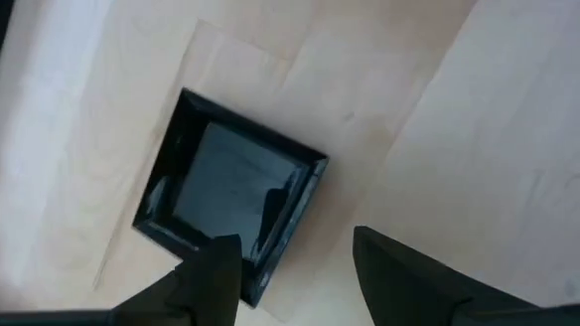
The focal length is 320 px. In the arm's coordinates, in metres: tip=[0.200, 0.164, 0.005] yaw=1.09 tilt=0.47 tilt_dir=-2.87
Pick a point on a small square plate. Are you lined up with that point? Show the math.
Small square plate: at (227, 194)
Where the gripper would land: (303, 231)
Error right in the picture: about -0.030 m
Error up in the picture: about 0.015 m
Picture right, in the arm's axes = (cos(yaw), sin(yaw)) = (cos(1.09), sin(1.09)) = (0.462, 0.887)
Picture up, in the arm's axes = (-sin(yaw), cos(yaw)) = (-0.887, 0.462)
Move = error right * picture right + error up * picture up = -0.030 * (0.462, 0.887) + 0.015 * (-0.887, 0.462) = (-0.027, -0.020) m
Goal = tip + move = (0.200, 0.164) + (-0.027, -0.020) = (0.173, 0.144) m
Distance to move = sqrt((-0.027)^2 + (-0.020)^2) = 0.034 m
Lined up (within 0.02 m)? 0.034 >= 0.02, so no
